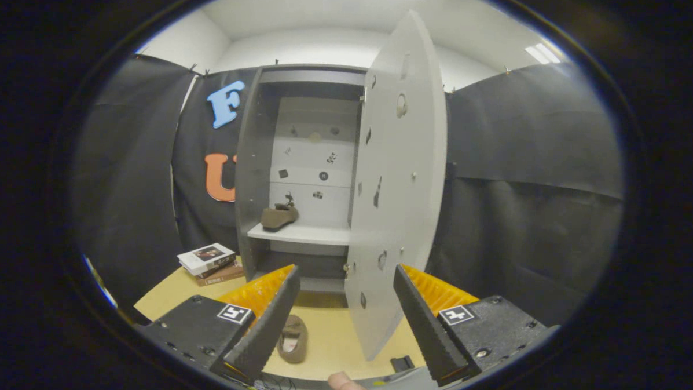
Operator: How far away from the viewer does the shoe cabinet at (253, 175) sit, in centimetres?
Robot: 58.9cm
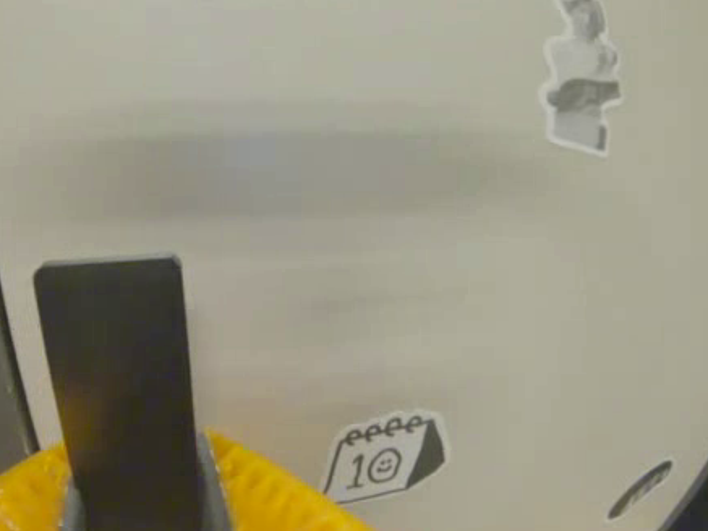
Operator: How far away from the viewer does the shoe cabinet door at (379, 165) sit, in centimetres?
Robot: 14.6cm
